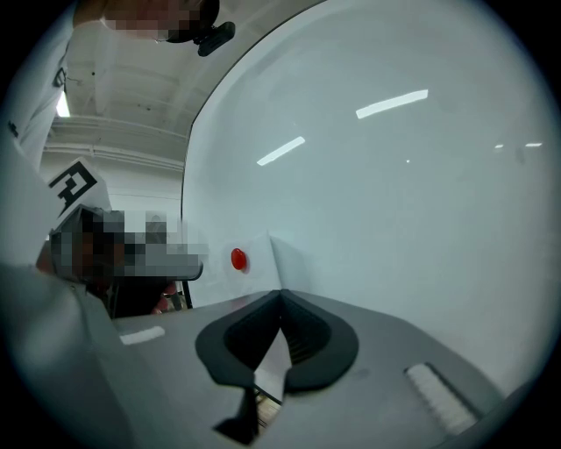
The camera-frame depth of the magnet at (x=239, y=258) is six inches.
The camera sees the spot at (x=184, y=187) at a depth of sixteen inches.
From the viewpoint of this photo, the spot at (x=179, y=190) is one hundred five inches away.
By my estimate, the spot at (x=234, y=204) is seven inches from the camera.
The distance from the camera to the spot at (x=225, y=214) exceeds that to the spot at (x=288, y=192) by three inches.
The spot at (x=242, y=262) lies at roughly six inches from the camera.
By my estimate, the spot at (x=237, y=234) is seven inches from the camera.
